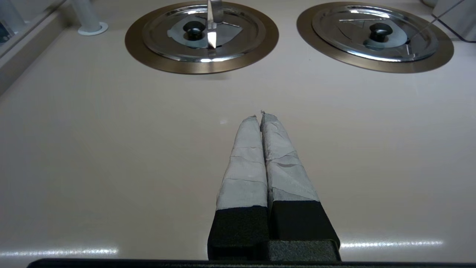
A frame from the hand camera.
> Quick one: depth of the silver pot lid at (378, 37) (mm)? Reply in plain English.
Relative to the camera, the silver pot lid at (378, 37) sits at a depth of 478 mm.
